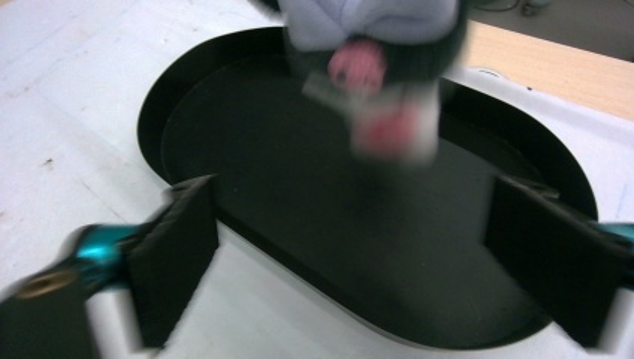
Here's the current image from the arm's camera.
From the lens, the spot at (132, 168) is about 9.9 in away.
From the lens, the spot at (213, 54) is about 10.8 in away.
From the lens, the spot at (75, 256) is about 2.6 in away.
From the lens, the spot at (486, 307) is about 6.7 in away.
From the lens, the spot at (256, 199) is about 8.8 in away.
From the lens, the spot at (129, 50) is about 13.0 in away.
